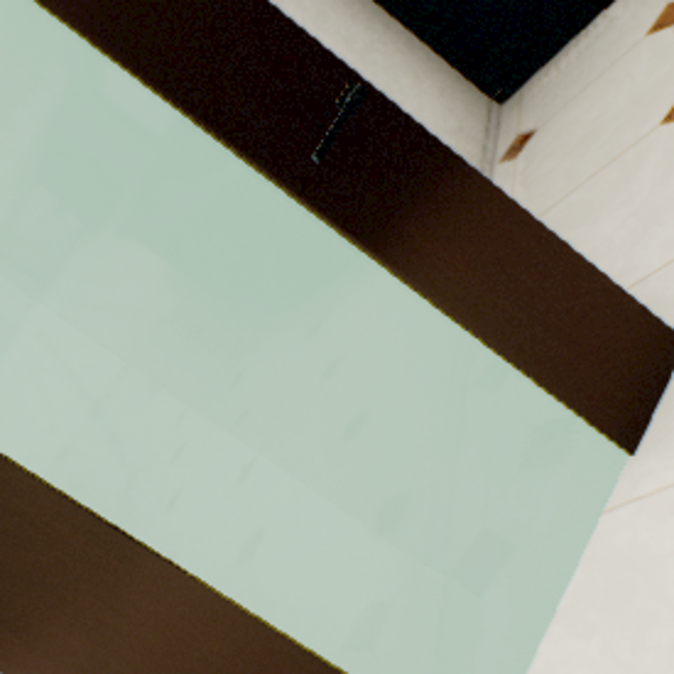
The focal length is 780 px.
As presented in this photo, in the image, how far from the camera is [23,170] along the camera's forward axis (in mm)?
2031

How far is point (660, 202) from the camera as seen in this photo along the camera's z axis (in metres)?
2.58

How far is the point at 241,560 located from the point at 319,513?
0.31m

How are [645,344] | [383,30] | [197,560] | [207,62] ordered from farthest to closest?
1. [383,30]
2. [645,344]
3. [197,560]
4. [207,62]

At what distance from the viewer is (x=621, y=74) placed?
3.39 metres

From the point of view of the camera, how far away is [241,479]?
197 centimetres

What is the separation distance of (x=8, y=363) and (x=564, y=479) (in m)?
1.41

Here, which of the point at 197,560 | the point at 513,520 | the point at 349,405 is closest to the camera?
the point at 197,560

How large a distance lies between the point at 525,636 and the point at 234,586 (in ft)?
2.19

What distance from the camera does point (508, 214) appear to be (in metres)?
1.90

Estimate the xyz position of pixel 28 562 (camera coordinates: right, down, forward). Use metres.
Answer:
(-0.56, 0.41, 1.34)

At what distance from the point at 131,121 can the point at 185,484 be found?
4.02 ft

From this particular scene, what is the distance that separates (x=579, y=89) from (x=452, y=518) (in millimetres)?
2137

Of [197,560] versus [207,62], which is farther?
[197,560]

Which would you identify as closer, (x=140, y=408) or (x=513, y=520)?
(x=140, y=408)

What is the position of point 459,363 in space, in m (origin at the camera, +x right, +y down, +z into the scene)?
(0.40, 0.10, 2.85)

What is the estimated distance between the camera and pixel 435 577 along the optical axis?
222 centimetres

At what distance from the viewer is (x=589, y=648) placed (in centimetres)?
172

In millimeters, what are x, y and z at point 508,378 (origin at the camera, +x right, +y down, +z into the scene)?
(515, 136, 2623)

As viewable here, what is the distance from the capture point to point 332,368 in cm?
242

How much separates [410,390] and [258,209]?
77 cm

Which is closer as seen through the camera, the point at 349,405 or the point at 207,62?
the point at 207,62

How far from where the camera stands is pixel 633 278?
8.00ft
